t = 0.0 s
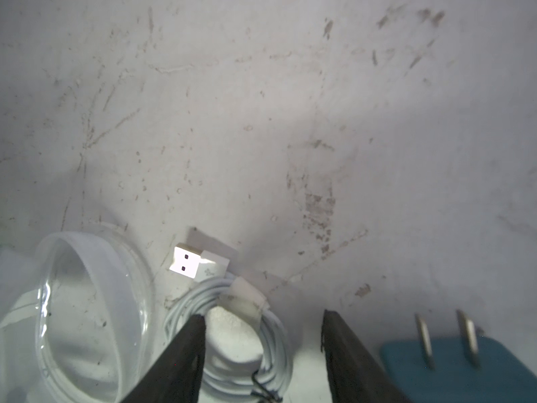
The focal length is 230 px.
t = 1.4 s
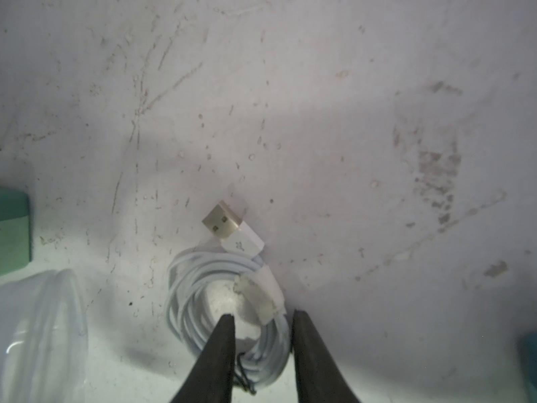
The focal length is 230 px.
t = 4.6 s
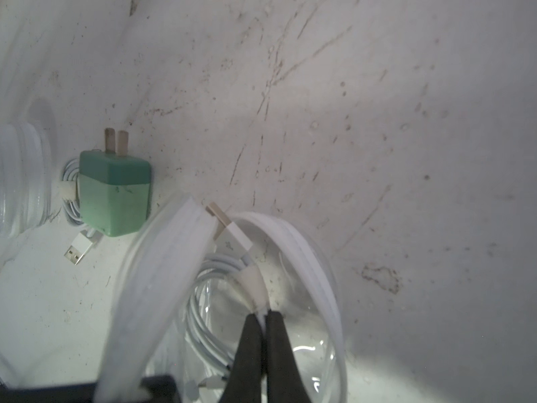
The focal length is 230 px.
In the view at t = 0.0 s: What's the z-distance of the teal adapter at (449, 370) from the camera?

about 7.7 cm

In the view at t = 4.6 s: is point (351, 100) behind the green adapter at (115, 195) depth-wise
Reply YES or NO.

NO

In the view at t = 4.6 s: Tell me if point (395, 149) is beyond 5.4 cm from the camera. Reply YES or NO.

YES

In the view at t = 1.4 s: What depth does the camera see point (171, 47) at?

about 9.9 cm

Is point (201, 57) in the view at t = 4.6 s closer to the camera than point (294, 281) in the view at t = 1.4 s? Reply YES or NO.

NO

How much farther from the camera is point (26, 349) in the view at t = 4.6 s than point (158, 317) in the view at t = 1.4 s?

17.1 cm

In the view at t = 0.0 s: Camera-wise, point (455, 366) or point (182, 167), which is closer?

point (455, 366)

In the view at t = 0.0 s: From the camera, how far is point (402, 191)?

about 9.0 cm

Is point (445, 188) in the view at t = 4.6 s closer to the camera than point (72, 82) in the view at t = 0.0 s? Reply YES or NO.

YES

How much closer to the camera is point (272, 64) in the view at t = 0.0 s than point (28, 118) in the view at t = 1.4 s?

3.1 cm

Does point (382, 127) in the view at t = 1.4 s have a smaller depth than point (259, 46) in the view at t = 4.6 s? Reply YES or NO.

YES

